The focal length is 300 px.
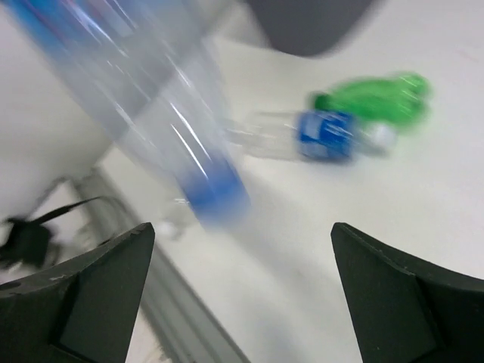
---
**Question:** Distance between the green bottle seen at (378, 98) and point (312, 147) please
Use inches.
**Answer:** about 4.2 in

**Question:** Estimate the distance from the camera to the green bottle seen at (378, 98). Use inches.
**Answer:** about 15.2 in

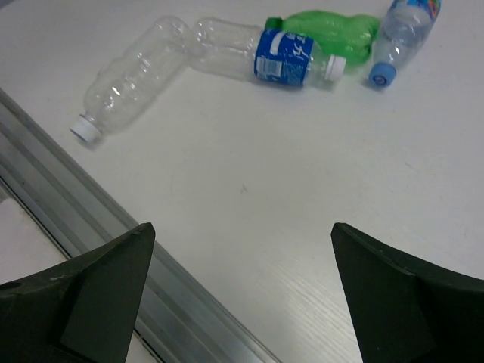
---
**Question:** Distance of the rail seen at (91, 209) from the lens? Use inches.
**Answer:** about 14.3 in

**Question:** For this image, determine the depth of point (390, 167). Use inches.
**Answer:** about 14.4 in

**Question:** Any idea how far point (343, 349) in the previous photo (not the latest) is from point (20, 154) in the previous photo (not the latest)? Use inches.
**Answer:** about 31.0 in

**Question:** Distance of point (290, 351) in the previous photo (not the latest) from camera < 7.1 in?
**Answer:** no

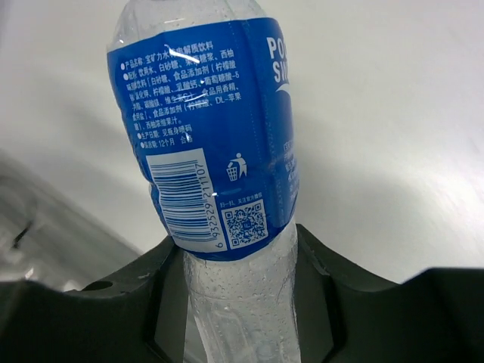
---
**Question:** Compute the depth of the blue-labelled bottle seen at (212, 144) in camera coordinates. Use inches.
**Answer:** about 3.4 in

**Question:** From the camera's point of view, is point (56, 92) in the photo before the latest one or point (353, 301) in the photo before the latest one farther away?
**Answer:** point (56, 92) in the photo before the latest one

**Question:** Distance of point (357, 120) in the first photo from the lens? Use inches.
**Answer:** about 14.9 in

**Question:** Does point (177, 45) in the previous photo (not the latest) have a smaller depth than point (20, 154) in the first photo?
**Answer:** yes

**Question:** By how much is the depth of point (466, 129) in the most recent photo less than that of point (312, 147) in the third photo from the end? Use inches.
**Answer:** 8.1 in

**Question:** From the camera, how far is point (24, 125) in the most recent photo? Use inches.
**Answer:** about 16.8 in

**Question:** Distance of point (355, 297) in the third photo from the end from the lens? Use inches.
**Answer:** about 4.6 in

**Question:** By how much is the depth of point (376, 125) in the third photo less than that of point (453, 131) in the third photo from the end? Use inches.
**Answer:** 5.8 in

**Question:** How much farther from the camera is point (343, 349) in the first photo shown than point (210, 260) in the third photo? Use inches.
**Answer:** 8.2 in

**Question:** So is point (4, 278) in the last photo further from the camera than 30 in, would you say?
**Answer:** no

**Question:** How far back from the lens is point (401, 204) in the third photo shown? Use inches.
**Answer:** about 8.1 in

